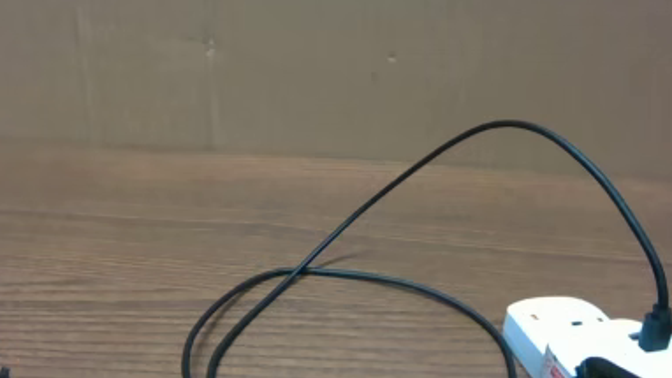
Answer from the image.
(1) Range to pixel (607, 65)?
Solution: 576 mm.
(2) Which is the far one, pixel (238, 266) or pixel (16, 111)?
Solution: Pixel (16, 111), by depth.
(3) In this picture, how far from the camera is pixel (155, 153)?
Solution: The camera is 627 mm from pixel (155, 153).
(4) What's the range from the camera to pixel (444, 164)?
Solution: About 630 mm from the camera.
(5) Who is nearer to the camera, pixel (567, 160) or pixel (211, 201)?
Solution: pixel (211, 201)
